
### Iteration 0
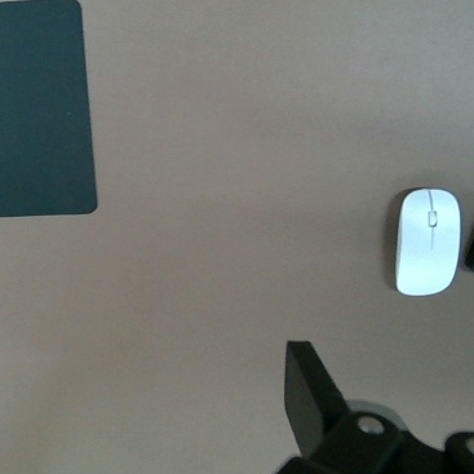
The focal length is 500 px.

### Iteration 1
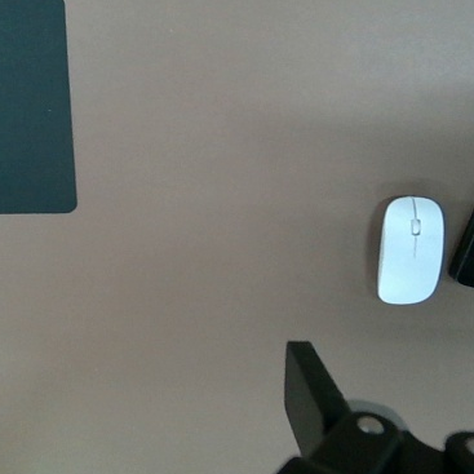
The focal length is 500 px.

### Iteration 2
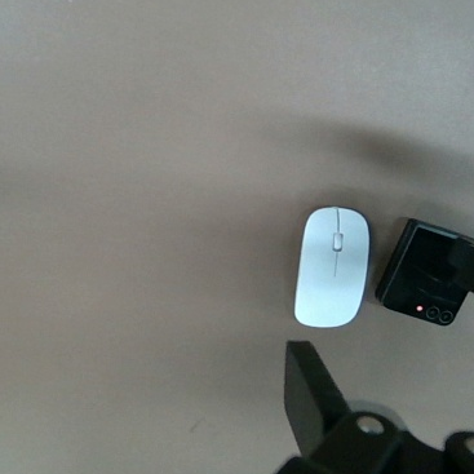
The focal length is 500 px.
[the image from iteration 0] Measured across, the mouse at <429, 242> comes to 0.062 m.
